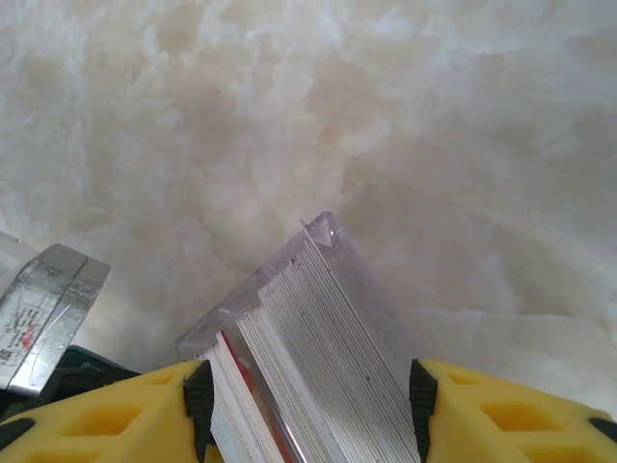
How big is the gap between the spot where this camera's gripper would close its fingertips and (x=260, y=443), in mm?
62

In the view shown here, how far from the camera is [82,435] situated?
0.210ft

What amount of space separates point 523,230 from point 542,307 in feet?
0.106

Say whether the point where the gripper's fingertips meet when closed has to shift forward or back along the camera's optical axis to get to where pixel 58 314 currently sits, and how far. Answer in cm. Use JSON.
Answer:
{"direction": "forward", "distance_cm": 3.0}

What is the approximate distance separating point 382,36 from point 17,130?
1.009 feet

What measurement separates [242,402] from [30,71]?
1.101 ft

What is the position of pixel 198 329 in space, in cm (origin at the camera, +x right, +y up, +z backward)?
(-6.4, -5.4, -21.9)

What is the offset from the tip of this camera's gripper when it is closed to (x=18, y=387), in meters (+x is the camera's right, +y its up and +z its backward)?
(-0.090, -0.011, -0.022)

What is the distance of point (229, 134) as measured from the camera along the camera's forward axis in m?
0.224

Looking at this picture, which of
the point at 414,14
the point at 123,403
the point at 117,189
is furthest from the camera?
the point at 117,189

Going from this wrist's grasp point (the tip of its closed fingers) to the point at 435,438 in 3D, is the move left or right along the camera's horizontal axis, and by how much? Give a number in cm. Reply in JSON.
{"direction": "right", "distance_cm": 2.5}

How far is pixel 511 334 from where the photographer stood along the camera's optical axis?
0.158m

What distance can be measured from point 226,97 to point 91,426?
0.198 metres

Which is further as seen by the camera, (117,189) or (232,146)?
(117,189)

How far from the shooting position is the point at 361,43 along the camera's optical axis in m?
0.194

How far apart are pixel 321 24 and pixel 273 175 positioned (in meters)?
0.086

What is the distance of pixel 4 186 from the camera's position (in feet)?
1.037

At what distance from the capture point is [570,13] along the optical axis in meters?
0.157

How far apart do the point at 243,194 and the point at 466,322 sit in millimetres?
133

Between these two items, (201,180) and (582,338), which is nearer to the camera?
(582,338)

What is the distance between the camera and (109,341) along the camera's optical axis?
0.252 metres

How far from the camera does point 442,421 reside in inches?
2.86

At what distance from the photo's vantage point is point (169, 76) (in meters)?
0.248

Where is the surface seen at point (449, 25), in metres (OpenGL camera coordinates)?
(0.066, 0.099, -0.177)

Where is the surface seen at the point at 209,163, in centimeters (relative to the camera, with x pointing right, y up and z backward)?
(-6.0, 4.3, -22.9)

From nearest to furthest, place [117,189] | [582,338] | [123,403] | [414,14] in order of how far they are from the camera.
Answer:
[123,403]
[582,338]
[414,14]
[117,189]

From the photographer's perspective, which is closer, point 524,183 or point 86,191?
point 524,183
